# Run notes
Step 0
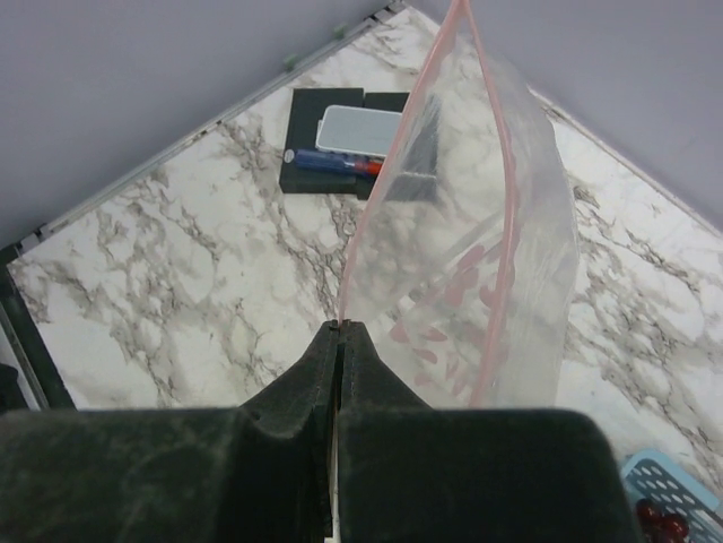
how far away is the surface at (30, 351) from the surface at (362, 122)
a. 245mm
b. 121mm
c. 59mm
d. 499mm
d. 499mm
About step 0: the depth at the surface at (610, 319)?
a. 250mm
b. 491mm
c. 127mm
b. 491mm
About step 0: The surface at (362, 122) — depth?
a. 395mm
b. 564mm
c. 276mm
b. 564mm
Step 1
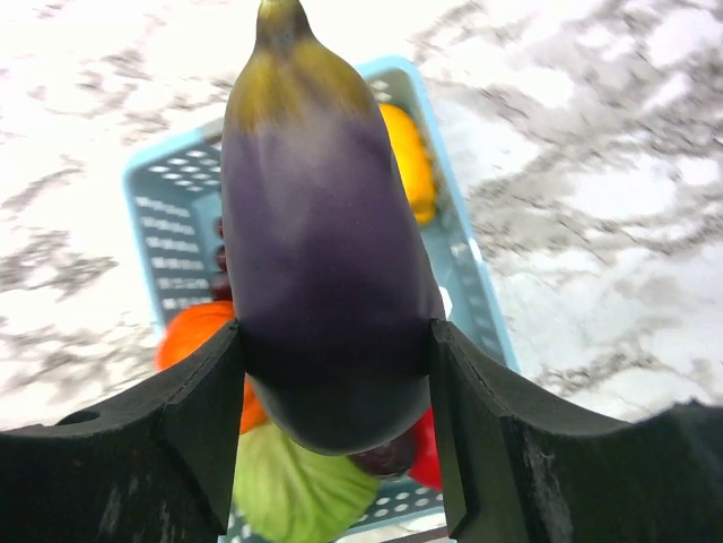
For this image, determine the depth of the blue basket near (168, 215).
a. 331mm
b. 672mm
a. 331mm
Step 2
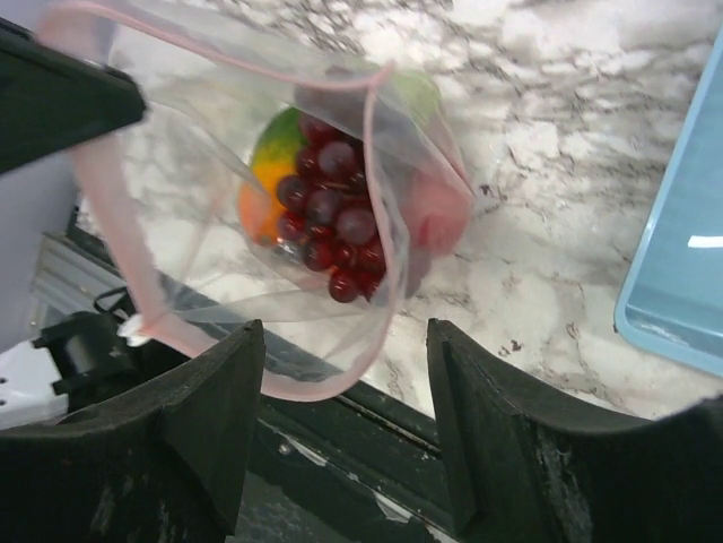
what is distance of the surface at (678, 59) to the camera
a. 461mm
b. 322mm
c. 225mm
b. 322mm
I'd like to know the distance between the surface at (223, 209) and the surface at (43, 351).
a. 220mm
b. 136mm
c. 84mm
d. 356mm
a. 220mm
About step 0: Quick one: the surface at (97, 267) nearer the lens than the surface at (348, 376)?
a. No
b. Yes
a. No
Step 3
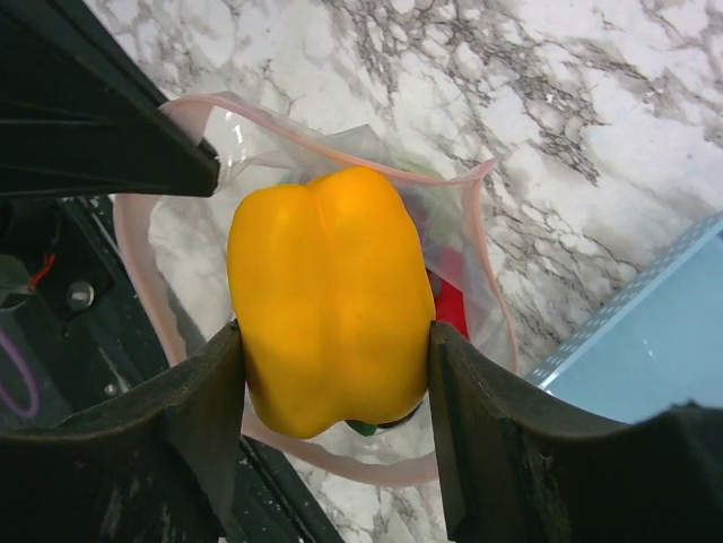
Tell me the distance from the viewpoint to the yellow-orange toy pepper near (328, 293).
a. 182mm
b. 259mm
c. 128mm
c. 128mm
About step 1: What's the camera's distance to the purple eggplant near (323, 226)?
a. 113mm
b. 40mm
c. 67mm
a. 113mm
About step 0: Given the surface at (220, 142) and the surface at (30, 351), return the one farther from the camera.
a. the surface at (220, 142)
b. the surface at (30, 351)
a. the surface at (220, 142)
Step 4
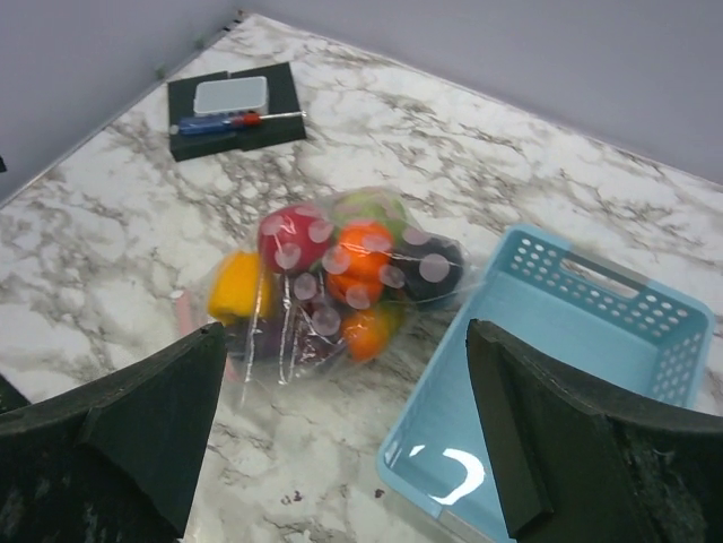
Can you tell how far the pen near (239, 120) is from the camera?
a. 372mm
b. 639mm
b. 639mm
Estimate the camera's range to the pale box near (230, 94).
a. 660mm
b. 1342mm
a. 660mm
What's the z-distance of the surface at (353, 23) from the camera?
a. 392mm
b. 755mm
b. 755mm
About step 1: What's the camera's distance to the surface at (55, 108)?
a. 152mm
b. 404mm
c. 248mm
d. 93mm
b. 404mm
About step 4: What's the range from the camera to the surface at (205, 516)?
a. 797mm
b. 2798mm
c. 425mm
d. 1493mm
c. 425mm
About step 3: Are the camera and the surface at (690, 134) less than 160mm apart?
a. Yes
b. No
b. No
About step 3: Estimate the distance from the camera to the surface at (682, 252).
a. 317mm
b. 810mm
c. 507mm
a. 317mm
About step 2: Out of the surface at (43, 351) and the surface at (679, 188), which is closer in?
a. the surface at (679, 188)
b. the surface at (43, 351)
a. the surface at (679, 188)
